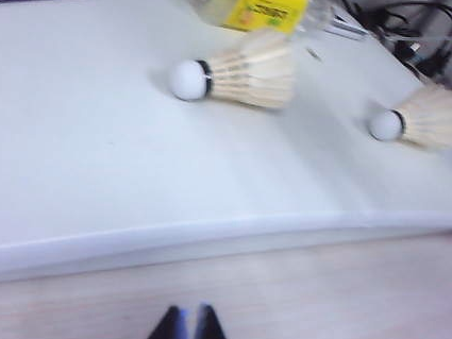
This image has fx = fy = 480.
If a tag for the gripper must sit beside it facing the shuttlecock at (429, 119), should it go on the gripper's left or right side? Right.
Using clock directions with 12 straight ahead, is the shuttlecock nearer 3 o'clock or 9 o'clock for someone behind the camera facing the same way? 3 o'clock.
